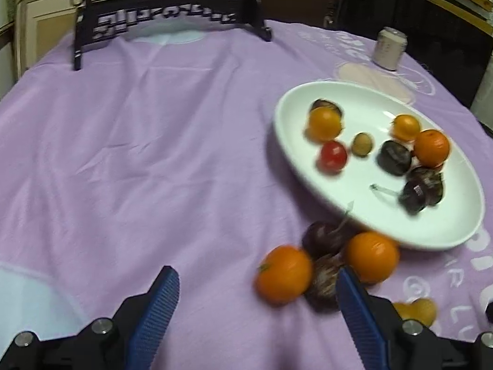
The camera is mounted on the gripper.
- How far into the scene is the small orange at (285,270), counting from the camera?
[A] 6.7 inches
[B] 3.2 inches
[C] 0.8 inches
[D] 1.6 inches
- A
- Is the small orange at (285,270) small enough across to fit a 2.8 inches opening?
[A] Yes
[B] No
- A
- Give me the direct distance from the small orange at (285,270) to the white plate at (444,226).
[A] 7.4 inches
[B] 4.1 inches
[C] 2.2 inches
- A
